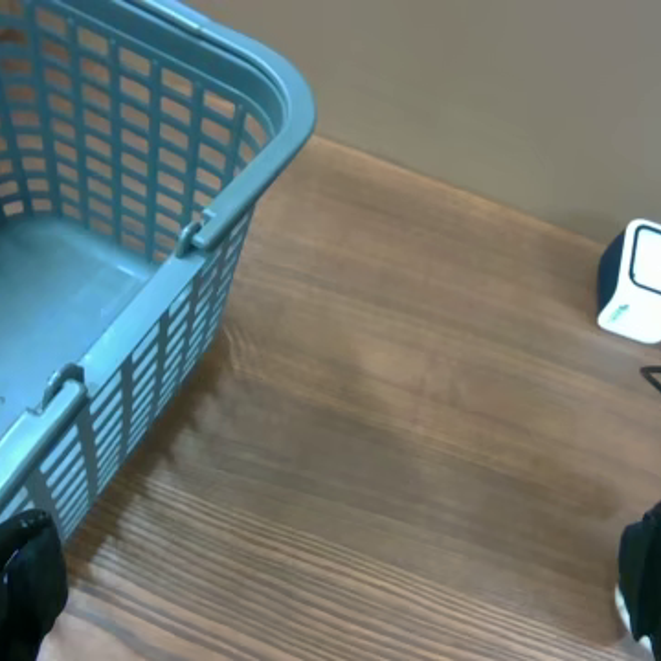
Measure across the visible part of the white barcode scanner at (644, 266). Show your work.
Actual size ≈ 14.4 cm
Edge pixels: (637, 339), (650, 221)
Size in pixels = √((650 − 637)² + (339 − 221)²) = 119 px
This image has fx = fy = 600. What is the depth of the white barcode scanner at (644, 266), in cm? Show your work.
Distance = focal length × actual size / size in pixels = 600 × 14.4 / 119 = 72.6 cm
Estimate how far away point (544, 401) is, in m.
0.65
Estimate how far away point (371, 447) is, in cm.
56.7
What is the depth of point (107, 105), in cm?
48.8
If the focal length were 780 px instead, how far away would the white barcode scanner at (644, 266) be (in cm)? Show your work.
Distance = focal length × actual size / size in pixels = 780 × 14.4 / 119 = 94.4 cm
